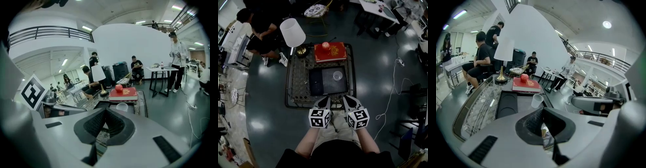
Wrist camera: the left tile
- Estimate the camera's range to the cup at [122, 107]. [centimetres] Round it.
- 29 cm
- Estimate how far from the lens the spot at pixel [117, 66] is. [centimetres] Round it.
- 181 cm
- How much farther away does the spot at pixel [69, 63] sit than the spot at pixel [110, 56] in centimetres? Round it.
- 128 cm
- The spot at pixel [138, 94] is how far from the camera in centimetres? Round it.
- 45 cm
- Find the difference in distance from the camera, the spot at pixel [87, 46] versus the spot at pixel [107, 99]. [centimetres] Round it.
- 166 cm
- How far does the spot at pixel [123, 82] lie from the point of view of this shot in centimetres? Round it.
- 133 cm
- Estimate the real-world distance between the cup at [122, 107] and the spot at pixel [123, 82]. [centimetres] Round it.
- 113 cm
